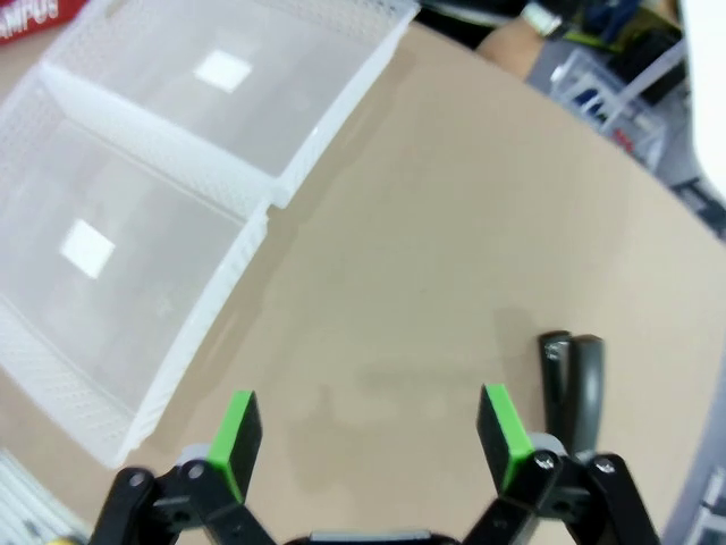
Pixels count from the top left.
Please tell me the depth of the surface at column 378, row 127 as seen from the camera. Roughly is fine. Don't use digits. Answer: Fourteen inches.
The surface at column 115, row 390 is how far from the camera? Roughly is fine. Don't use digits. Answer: Eleven inches.
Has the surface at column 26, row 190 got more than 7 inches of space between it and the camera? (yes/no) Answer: Yes.
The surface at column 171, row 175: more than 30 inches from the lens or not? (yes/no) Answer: No.
